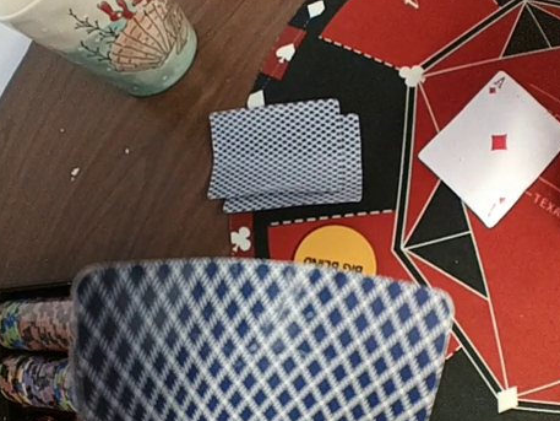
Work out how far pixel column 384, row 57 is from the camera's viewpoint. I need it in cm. 25.5 cm.
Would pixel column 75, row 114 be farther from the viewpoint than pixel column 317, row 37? Yes.
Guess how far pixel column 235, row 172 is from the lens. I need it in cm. 26.2 cm.
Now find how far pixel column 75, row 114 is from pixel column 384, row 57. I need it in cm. 25.7 cm.
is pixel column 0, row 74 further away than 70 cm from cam No.
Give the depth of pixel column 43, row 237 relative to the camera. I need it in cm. 31.1 cm.
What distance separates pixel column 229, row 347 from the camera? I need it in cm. 5.5 cm.
